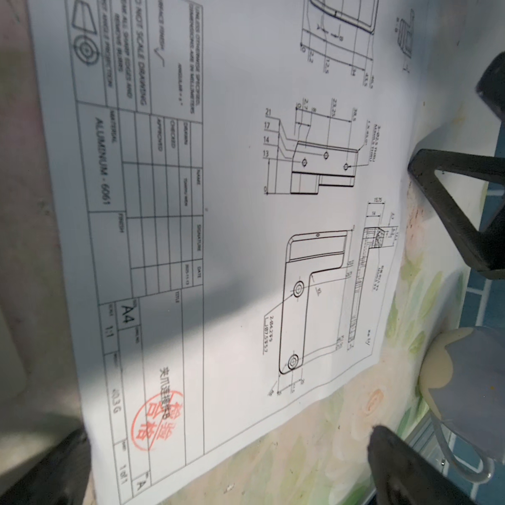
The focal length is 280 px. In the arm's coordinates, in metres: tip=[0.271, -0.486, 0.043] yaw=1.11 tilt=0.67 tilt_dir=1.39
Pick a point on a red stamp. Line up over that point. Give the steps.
Red stamp: pixel (159, 420)
Going straight down, the gripper lands at: (183, 391)
Offset right in the image ≈ -0.011 m
Offset up in the image ≈ -0.008 m
Image right, in the arm's axes = (cos(yaw), sin(yaw)) = (cos(1.11), sin(1.11)) = (0.445, 0.896)
Image up, in the arm's axes = (-sin(yaw), cos(yaw)) = (-0.896, 0.445)
Move = offset right * image right + offset up * image up = -0.011 * (0.445, 0.896) + (-0.008) * (-0.896, 0.445) = (0.002, -0.013) m
Target = tip + move = (0.271, -0.486) + (0.002, -0.013) = (0.273, -0.499) m
Length of the move = sqrt(0.002^2 + (-0.013)^2) = 0.013 m
Lined up already (within 0.02 m)? 0.013 < 0.02, so yes
